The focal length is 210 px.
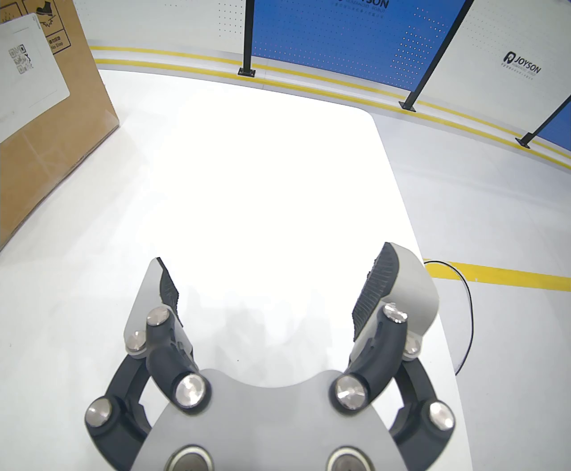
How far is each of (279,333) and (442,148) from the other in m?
2.00

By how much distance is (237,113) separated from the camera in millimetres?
362

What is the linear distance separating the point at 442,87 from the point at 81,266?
2.60m

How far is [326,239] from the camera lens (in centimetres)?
24.6

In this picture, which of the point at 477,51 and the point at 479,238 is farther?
the point at 477,51

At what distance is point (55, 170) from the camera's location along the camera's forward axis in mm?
217

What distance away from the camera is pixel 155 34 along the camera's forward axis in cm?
157.7

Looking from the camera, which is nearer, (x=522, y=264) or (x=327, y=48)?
(x=522, y=264)

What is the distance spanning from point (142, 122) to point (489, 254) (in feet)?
4.89

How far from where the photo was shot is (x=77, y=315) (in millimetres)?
169

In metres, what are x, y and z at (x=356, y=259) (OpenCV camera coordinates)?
(0.078, 0.033, 0.236)

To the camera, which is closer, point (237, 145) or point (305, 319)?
point (305, 319)

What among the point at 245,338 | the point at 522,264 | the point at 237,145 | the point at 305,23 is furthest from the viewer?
the point at 305,23

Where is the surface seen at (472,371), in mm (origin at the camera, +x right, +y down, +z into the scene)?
(621, 469, 675)

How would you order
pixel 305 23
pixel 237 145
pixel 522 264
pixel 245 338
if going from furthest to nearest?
pixel 305 23
pixel 522 264
pixel 237 145
pixel 245 338

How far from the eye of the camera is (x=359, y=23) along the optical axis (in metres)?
1.50

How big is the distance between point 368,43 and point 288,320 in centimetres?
216.8

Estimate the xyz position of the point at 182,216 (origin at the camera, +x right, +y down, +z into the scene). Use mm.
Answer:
(-113, -15, 236)

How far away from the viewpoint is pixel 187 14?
1.49 metres

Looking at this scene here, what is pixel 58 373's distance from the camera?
0.477ft

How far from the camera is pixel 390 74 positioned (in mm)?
1760

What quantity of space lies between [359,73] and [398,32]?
0.38m

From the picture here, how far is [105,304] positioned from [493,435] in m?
1.03
